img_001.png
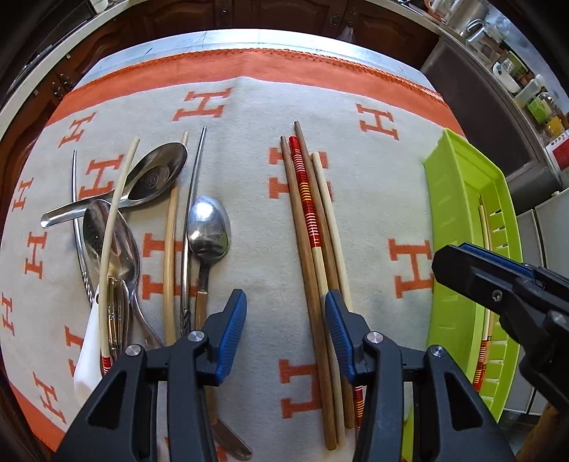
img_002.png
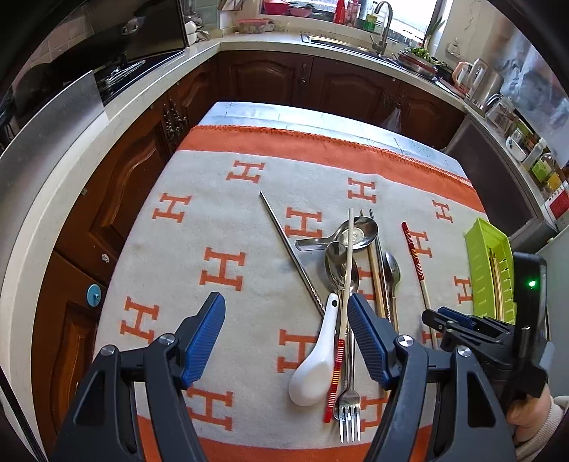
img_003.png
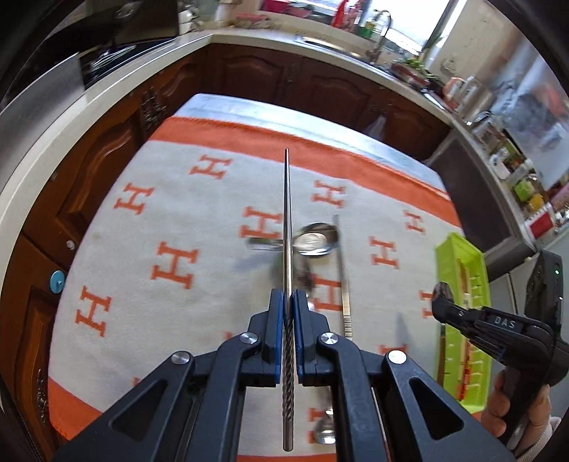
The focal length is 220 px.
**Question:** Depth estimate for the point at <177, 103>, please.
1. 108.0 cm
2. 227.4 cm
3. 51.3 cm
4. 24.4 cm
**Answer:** 3.

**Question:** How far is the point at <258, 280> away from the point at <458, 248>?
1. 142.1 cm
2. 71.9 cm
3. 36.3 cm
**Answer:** 3.

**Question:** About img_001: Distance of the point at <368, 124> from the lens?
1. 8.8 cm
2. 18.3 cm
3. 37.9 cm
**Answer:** 2.

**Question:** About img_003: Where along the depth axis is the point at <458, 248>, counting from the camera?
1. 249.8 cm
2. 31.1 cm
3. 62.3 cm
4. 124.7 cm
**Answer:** 2.

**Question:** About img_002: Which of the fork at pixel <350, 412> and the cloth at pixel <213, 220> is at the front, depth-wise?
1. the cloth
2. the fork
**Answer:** 2.

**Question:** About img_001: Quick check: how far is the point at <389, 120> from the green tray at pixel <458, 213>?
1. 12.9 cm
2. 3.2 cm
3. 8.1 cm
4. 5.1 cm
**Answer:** 1.

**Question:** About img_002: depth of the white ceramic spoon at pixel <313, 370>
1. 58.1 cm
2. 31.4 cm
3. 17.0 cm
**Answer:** 3.

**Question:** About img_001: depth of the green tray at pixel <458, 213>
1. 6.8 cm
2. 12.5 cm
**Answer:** 2.

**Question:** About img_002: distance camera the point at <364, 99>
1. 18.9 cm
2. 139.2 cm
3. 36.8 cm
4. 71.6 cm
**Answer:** 4.

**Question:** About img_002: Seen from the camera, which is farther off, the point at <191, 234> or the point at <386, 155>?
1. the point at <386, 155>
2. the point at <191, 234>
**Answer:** 1.

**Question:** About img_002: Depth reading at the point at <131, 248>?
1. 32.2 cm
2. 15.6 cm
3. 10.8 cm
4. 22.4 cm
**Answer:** 4.

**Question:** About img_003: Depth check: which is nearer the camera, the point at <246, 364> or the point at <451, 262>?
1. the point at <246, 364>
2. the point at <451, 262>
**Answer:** 1.

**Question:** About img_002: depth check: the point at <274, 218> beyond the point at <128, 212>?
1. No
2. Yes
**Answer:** 1.

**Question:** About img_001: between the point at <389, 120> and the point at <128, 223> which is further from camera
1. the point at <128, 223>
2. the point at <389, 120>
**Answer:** 2.

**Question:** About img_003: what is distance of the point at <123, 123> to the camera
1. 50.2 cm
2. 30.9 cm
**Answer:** 2.

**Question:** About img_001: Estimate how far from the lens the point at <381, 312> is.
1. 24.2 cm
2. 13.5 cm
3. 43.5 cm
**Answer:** 2.

